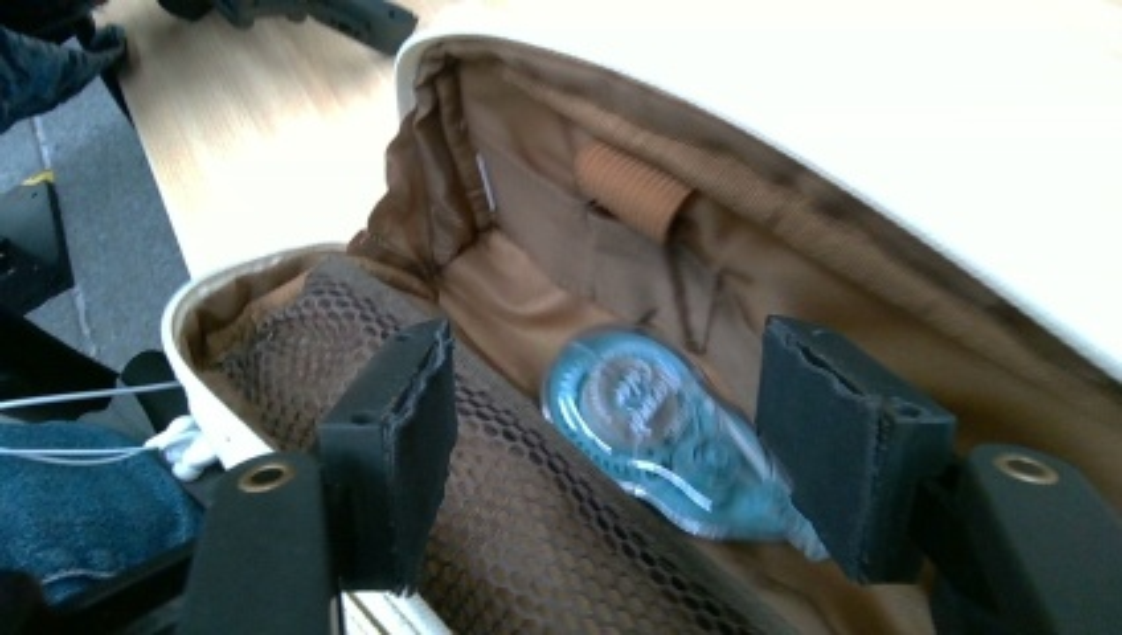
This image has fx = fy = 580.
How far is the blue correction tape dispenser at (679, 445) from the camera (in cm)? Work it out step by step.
True size ≈ 8.4 cm
Edges: (566, 345), (784, 539)
Apparent size = √((784 − 566)² + (539 − 345)²) = 292 px
Depth = focal length × true size ÷ apparent size = 580 × 8.4 ÷ 292 = 16.7 cm
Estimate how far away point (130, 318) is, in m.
1.015
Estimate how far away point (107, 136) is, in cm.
118.6
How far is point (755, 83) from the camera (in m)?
0.224
